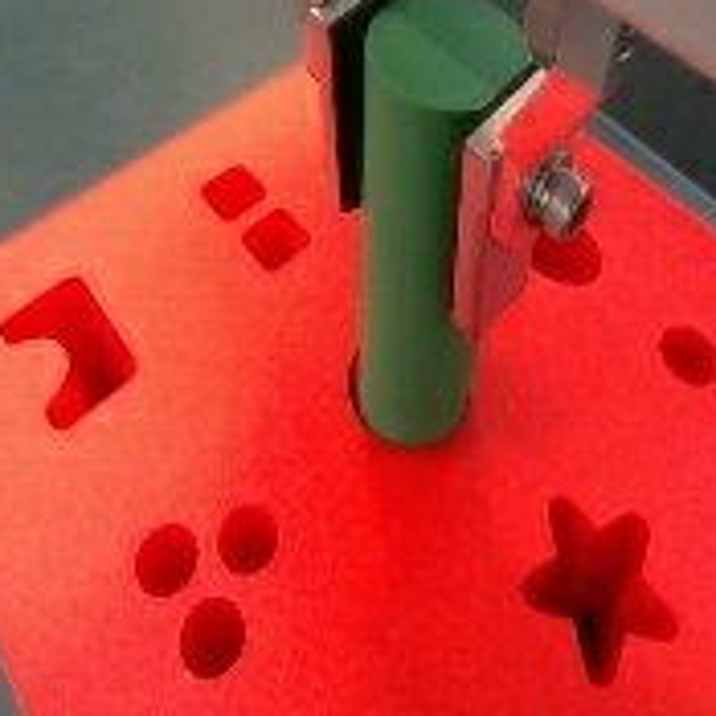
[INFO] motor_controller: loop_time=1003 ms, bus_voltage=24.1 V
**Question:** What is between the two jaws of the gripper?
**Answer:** A green cylinder is between the jaws.

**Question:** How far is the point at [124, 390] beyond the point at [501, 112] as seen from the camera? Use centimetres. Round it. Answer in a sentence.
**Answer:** The depth of the point at [124, 390] exceeds that of the point at [501, 112] by 8 cm.

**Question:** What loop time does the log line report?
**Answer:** The log line reports a loop time of 1003 ms.

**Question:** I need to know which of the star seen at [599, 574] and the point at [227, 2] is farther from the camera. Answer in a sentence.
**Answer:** Of the star seen at [599, 574] and the point at [227, 2], the one farther from the camera is the point at [227, 2].

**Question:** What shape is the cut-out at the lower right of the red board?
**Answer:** A five-pointed star

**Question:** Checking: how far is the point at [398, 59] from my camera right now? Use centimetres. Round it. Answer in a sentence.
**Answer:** The distance from the camera to the point at [398, 59] is 12 cm.

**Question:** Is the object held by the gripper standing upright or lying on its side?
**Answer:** It is standing upright.

